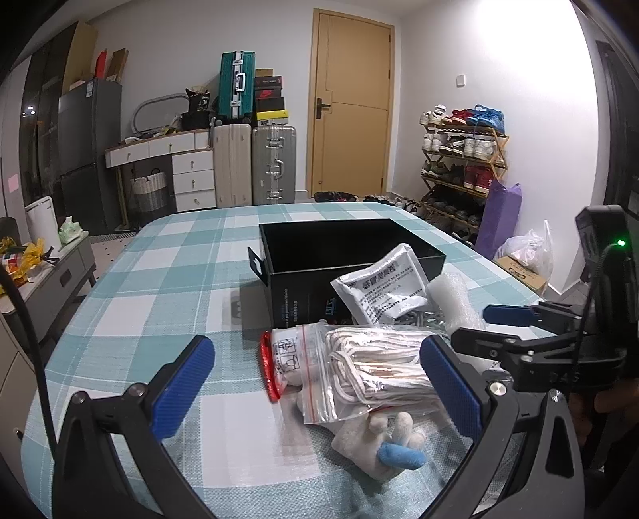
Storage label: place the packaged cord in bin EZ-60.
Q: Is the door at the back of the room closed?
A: Yes, it is closed.
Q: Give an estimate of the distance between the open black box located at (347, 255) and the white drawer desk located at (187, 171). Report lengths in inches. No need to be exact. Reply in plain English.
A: Straight-line distance, the open black box located at (347, 255) to the white drawer desk located at (187, 171): 73 inches.
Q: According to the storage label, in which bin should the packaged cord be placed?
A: The packaged cord should be placed in bin EZ-60.
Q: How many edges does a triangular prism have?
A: Nine edges.
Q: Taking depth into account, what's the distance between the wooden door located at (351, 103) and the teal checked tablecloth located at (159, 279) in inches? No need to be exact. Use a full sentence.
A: The Euclidean distance from the wooden door located at (351, 103) to the teal checked tablecloth located at (159, 279) measures 101 inches.
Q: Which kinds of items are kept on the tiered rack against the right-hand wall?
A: The rack holds various pairs of shoes, including white, red and blue ones.
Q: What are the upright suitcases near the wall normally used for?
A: They are normally used for carrying clothes and belongings when travelling.
